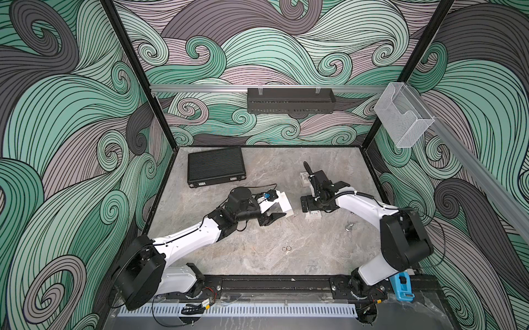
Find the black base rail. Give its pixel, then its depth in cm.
(264, 286), 76.3 cm
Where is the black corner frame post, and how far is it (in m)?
(157, 107), 1.043 m
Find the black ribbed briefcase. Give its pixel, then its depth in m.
(210, 167), 1.048 m
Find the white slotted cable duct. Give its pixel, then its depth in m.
(152, 310), 0.695 m
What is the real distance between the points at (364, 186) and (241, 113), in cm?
76.6
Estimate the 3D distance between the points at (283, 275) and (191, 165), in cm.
68.7
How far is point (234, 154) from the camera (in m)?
1.12
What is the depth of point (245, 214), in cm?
66.5
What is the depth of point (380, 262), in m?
0.54
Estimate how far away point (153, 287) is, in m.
0.43
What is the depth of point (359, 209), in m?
0.56
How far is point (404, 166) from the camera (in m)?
0.95
